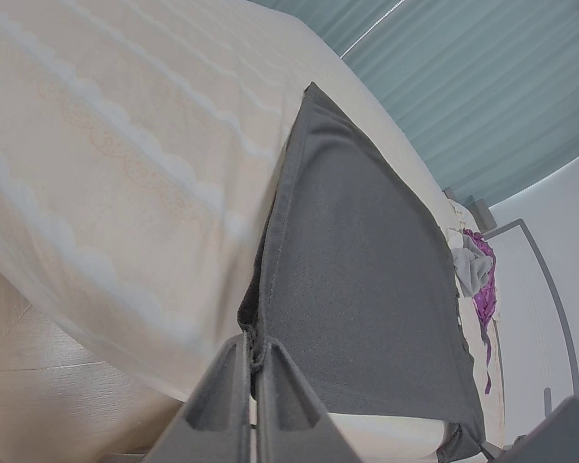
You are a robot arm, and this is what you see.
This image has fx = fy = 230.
Okay, pixel column 88, row 212 versus pixel column 179, row 353: which one's closer to the camera? Tell me briefly. Pixel column 88, row 212 is nearer.
Okay, pixel column 391, row 132 versus pixel column 107, row 239: which one's closer to the camera? Tell me briefly. Pixel column 107, row 239 is nearer.
Okay, pixel column 407, row 33 versus pixel column 251, row 147: which one's closer to the camera? Tell me briefly. Pixel column 251, row 147 is nearer.
What's the camera depth reading for pixel column 365, row 96? Tell me briefly. I'd say 85.7cm.
